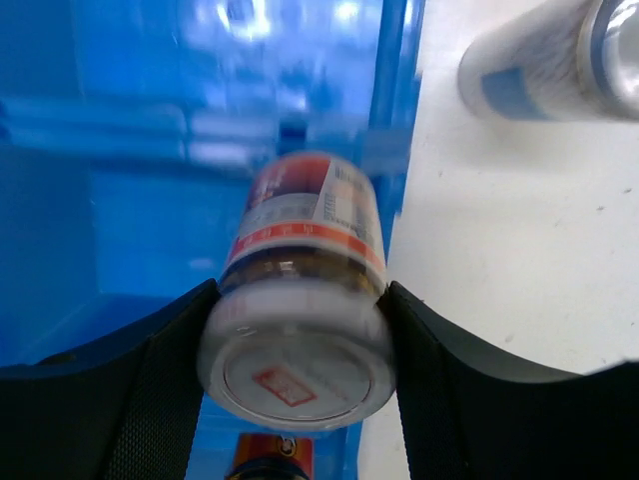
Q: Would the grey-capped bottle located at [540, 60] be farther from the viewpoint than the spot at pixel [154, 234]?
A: Nope.
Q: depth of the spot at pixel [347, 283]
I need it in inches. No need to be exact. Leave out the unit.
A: 4
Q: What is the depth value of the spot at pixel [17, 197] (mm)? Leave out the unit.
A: 226
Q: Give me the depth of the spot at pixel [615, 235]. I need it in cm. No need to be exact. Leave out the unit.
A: 30
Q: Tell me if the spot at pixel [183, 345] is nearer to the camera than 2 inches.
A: Nope.
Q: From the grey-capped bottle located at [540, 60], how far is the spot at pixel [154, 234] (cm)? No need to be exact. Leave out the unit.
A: 27
